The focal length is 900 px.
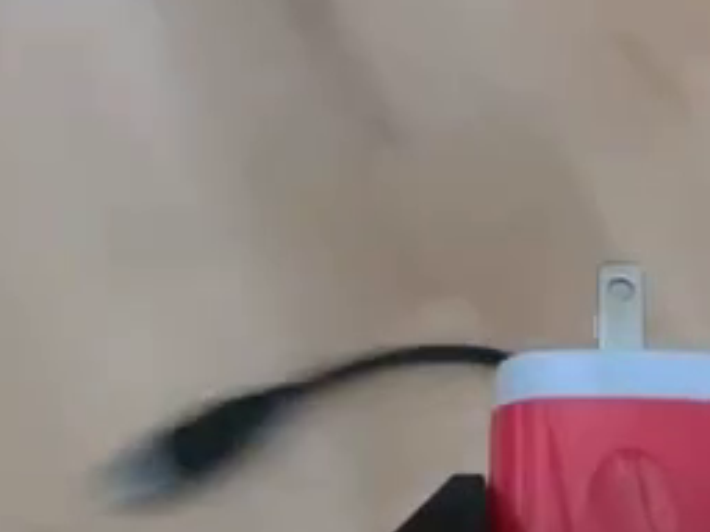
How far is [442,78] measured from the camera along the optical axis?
25.6cm

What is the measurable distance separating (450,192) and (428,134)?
0.019 meters

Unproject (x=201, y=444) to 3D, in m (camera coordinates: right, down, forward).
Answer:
(-0.036, 0.043, 0.219)

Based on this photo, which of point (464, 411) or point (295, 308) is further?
point (295, 308)

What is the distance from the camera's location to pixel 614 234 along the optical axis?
0.226 meters

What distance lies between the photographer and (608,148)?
0.780ft

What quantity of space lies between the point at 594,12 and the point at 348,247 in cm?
10.0

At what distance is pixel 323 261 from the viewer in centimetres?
23.8

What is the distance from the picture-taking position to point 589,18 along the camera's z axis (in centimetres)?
25.7

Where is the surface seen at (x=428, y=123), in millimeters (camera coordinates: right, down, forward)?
(21, -39, 251)

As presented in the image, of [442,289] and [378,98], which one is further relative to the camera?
[378,98]

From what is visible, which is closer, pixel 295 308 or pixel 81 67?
pixel 295 308

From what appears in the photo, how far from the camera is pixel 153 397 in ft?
0.753

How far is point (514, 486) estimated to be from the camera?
0.095m

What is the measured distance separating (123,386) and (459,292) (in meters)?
0.086

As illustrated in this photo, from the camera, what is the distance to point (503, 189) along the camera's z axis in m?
0.238

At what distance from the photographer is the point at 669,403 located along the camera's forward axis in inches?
3.75

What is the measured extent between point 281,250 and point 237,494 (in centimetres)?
6.4

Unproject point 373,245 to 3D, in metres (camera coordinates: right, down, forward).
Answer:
(0.005, -0.005, 0.237)

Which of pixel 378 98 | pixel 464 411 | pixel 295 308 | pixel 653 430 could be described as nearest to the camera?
pixel 653 430

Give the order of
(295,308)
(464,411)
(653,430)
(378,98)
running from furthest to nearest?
(378,98), (295,308), (464,411), (653,430)

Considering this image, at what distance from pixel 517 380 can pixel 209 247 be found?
0.509ft

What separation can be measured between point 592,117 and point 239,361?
0.372 feet
